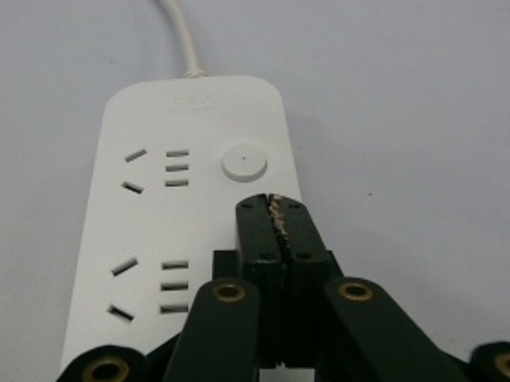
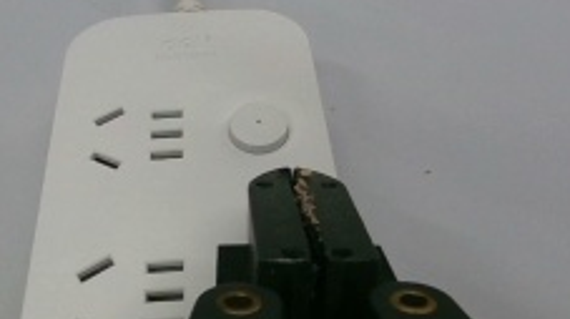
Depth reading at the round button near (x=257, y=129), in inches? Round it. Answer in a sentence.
The camera is separated from the round button near (x=257, y=129) by 5 inches.
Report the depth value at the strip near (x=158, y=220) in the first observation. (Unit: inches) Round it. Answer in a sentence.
The camera is separated from the strip near (x=158, y=220) in the first observation by 5 inches.
